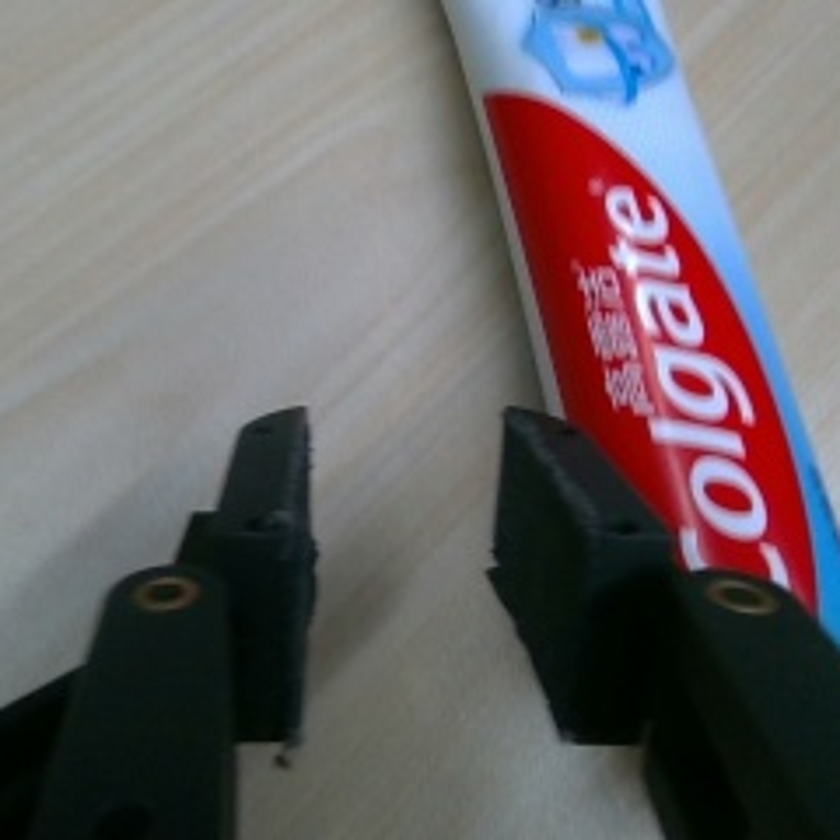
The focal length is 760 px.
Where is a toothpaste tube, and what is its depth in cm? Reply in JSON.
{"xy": [656, 355], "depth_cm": 11.9}
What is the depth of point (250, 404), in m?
0.14
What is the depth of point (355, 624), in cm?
13.2
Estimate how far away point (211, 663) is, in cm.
6.1
